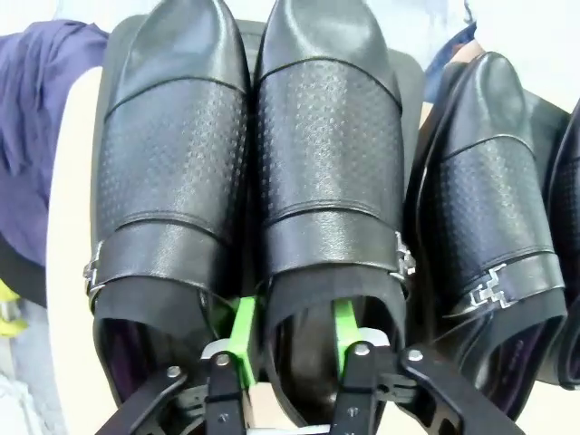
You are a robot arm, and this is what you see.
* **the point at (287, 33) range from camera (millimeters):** 134
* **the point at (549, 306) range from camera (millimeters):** 135
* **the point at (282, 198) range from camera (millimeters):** 128
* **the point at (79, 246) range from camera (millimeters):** 275
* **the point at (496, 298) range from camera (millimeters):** 151
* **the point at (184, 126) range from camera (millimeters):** 139
